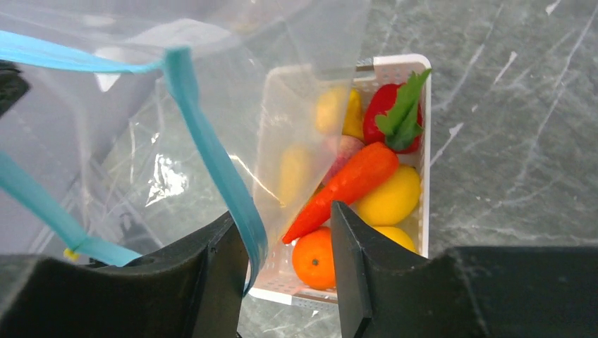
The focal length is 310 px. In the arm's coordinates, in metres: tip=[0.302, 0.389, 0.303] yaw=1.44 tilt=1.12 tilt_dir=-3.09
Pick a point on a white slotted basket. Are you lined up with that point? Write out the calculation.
White slotted basket: pixel (279, 288)
Spot straight below the gripper: (379, 225)
Gap right in the image ~ -0.114 m
Gap up in the image ~ -0.078 m
Image right, in the arm's axes = (cos(yaw), sin(yaw)) = (cos(1.44), sin(1.44)) = (0.130, 0.991)
Image up, in the arm's axes = (-sin(yaw), cos(yaw)) = (-0.991, 0.130)
Move = gap right * image right + gap up * image up = -0.114 * (0.130, 0.991) + (-0.078) * (-0.991, 0.130) = (0.062, -0.123) m
Target = tip + move = (0.302, 0.389) + (0.062, -0.123) = (0.364, 0.266) m
Length of the move = sqrt(0.062**2 + (-0.123)**2) = 0.138 m
Lined up (within 0.02 m)? 0.138 >= 0.02, so no
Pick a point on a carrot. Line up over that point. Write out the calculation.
Carrot: pixel (372, 165)
Spot straight below the gripper: (379, 225)
Gap right in the image ~ 0.010 m (measured in the arm's xy plane; from this camera angle, the point appears left of the landing spot)
Gap up in the image ~ 0.061 m
Image right, in the arm's axes = (cos(yaw), sin(yaw)) = (cos(1.44), sin(1.44)) = (0.130, 0.991)
Image up, in the arm's axes = (-sin(yaw), cos(yaw)) = (-0.991, 0.130)
Move = gap right * image right + gap up * image up = 0.010 * (0.130, 0.991) + 0.061 * (-0.991, 0.130) = (-0.059, 0.018) m
Target = tip + move = (0.302, 0.389) + (-0.059, 0.018) = (0.243, 0.407) m
Length of the move = sqrt((-0.059)**2 + 0.018**2) = 0.062 m
Already lined up (within 0.02 m)? 0.062 >= 0.02, so no
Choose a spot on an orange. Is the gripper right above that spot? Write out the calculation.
Orange: pixel (312, 253)
Spot straight below the gripper: (379, 225)
Gap right in the image ~ -0.069 m
Gap up in the image ~ -0.034 m
Image right, in the arm's axes = (cos(yaw), sin(yaw)) = (cos(1.44), sin(1.44)) = (0.130, 0.991)
Image up, in the arm's axes = (-sin(yaw), cos(yaw)) = (-0.991, 0.130)
Move = gap right * image right + gap up * image up = -0.069 * (0.130, 0.991) + (-0.034) * (-0.991, 0.130) = (0.025, -0.073) m
Target = tip + move = (0.302, 0.389) + (0.025, -0.073) = (0.327, 0.316) m
Length of the move = sqrt(0.025**2 + (-0.073)**2) = 0.077 m
Lined up (within 0.02 m)? 0.077 >= 0.02, so no
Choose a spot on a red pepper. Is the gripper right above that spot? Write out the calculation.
Red pepper: pixel (403, 139)
Spot straight below the gripper: (379, 225)
Gap right in the image ~ 0.044 m
Gap up in the image ~ 0.088 m
Image right, in the arm's axes = (cos(yaw), sin(yaw)) = (cos(1.44), sin(1.44)) = (0.130, 0.991)
Image up, in the arm's axes = (-sin(yaw), cos(yaw)) = (-0.991, 0.130)
Move = gap right * image right + gap up * image up = 0.044 * (0.130, 0.991) + 0.088 * (-0.991, 0.130) = (-0.081, 0.055) m
Target = tip + move = (0.302, 0.389) + (-0.081, 0.055) = (0.221, 0.444) m
Length of the move = sqrt((-0.081)**2 + 0.055**2) = 0.098 m
Lined up (within 0.02 m)? 0.098 >= 0.02, so no
